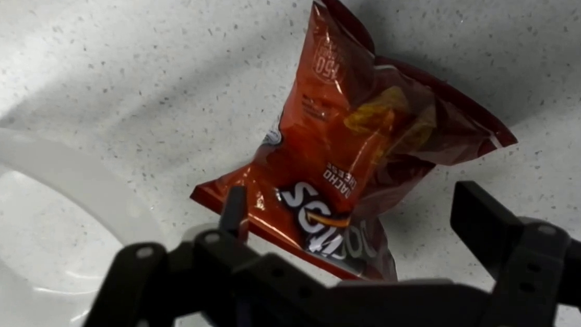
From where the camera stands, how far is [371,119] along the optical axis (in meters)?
0.172

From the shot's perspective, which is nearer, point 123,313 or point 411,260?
point 123,313

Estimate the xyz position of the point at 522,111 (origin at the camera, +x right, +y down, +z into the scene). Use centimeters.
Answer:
(14.2, -3.2, 23.8)

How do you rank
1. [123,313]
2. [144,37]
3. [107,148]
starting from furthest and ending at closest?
[107,148], [144,37], [123,313]

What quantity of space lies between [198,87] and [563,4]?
0.211m

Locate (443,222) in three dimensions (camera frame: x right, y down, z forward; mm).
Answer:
(106, 40, 267)

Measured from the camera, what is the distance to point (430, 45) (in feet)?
0.725

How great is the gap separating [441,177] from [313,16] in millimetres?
140

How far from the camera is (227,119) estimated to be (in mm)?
234

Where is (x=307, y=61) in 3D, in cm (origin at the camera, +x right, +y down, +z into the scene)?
(0.8, -4.8, 18.0)

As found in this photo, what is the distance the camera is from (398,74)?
0.618 ft

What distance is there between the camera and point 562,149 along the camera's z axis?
0.248m

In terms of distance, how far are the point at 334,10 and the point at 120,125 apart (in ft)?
0.481

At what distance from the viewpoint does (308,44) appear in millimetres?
180

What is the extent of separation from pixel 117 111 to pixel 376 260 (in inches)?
6.95

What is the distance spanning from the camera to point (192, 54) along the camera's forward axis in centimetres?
21.9

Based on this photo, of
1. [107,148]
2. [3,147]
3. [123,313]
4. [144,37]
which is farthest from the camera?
[107,148]

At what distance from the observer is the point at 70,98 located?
22.7cm

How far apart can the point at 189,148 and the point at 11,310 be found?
183mm

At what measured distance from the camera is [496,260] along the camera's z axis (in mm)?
130

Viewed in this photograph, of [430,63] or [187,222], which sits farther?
[187,222]

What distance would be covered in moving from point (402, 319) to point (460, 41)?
0.614ft
